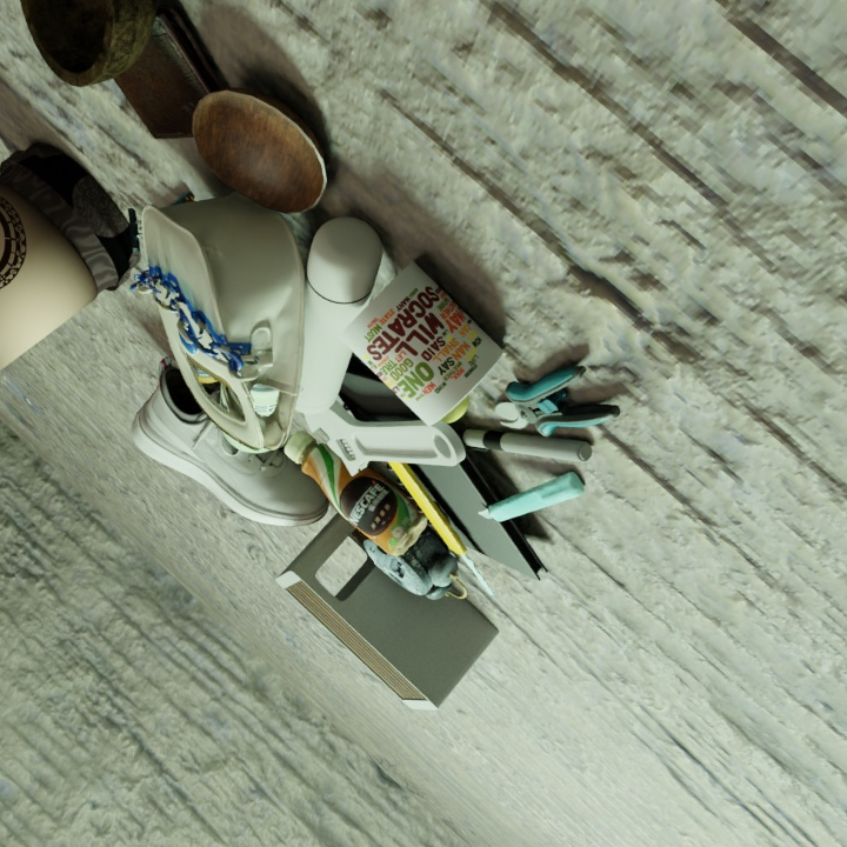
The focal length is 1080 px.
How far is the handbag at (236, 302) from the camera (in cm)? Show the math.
Edge pixels: (212, 197), (251, 451)
Actual size parallel to the image plane ~ 20.3 cm
Size in pixels = sqrt((251 - 212)**2 + (451 - 197)**2) = 257 px
Distance = focal length * actual size / size in pixels = 1080 * 20.3 / 257 = 85.3 cm
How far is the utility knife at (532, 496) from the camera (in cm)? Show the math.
Edge pixels: (488, 519), (582, 479)
Actual size parallel to the image plane ~ 8.2 cm
Size in pixels = sqrt((582 - 488)**2 + (519 - 479)**2) = 102 px
Distance = focal length * actual size / size in pixels = 1080 * 8.2 / 102 = 86.8 cm
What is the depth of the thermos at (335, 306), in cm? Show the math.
Edge pixels: (357, 218), (297, 411)
Actual size parallel to the image plane ~ 15.7 cm
Size in pixels = sqrt((357 - 297)**2 + (411 - 218)**2) = 202 px
Distance = focal length * actual size / size in pixels = 1080 * 15.7 / 202 = 83.9 cm
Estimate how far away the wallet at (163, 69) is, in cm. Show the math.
Edge pixels: (156, 0), (186, 138)
Actual size parallel to the image plane ~ 10.2 cm
Size in pixels = sqrt((186 - 156)**2 + (138 - 0)**2) = 141 px
Distance = focal length * actual size / size in pixels = 1080 * 10.2 / 141 = 78.1 cm
